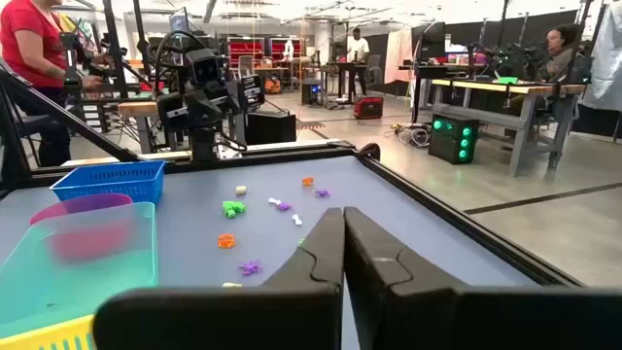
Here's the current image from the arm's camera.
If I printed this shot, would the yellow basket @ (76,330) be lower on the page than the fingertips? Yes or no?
Yes.
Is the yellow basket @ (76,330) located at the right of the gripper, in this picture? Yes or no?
No.
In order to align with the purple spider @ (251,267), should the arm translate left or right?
left
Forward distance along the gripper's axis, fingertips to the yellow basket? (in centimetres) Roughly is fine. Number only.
8
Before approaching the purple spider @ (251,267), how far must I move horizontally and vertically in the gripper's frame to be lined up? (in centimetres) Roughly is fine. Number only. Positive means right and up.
-8, -18
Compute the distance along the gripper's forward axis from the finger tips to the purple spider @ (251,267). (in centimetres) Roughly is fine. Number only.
21
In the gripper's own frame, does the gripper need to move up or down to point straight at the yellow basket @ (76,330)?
down
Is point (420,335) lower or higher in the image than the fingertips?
Lower.
